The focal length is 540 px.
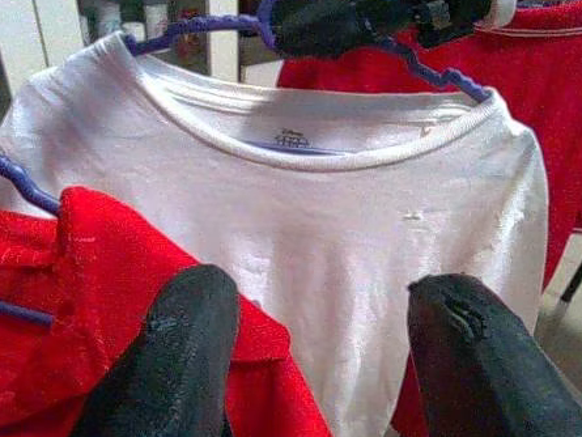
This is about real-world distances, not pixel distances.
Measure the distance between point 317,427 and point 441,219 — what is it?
0.687ft

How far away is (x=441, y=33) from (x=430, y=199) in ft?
0.412

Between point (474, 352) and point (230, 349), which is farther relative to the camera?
point (230, 349)

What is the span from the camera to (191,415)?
0.065 m

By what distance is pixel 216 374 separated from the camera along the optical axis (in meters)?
0.082

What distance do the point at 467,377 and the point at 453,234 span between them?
0.341 meters

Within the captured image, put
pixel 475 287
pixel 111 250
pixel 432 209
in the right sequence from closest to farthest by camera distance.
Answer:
1. pixel 475 287
2. pixel 111 250
3. pixel 432 209

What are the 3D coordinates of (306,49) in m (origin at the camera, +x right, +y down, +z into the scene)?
(0.008, -0.092, 0.296)

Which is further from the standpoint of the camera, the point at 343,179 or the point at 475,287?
the point at 343,179

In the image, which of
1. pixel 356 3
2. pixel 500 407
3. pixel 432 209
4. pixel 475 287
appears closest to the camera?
pixel 500 407

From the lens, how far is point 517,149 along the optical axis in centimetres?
36.6

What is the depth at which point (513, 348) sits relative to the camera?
0.236 feet

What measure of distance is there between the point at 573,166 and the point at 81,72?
1.708 feet

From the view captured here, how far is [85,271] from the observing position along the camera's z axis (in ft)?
0.611

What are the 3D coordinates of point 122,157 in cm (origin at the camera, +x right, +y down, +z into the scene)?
(-11.4, -4.1, 35.8)

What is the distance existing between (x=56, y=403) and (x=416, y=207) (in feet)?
0.882

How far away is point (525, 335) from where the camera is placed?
7.6 cm

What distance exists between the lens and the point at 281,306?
16.61 inches

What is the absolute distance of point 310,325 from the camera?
0.426 meters

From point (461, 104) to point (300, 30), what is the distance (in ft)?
0.406

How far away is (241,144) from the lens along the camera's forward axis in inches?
14.04

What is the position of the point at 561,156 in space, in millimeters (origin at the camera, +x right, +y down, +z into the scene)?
(297, -67, 592)

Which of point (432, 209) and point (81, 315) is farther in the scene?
point (432, 209)
